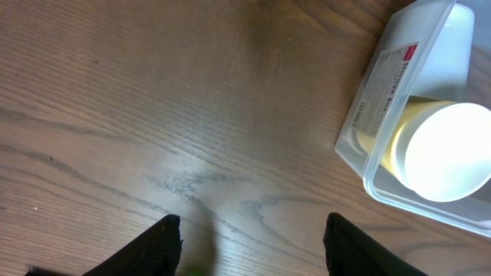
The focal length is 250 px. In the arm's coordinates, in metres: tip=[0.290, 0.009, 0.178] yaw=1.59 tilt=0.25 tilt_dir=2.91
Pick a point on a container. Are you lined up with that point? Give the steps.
Container: pixel (411, 48)
Where the gripper would land: (235, 132)
Gap right in the picture ≈ 0.136 m
Gap up in the picture ≈ 0.081 m
Picture right, in the arm's axes = (cos(yaw), sin(yaw)) = (cos(1.59), sin(1.59)) = (-0.019, 1.000)
Picture up, in the arm's axes = (-sin(yaw), cos(yaw)) = (-1.000, -0.019)
Move = gap right * picture right + gap up * picture up = 0.136 * (-0.019, 1.000) + 0.081 * (-1.000, -0.019) = (-0.084, 0.134) m
Goal = tip + move = (0.290, 0.009) + (-0.084, 0.134) = (0.206, 0.143) m
Length of the move = sqrt((-0.084)^2 + 0.134^2) = 0.158 m
Lined up (within 0.02 m)? 0.158 >= 0.02, so no
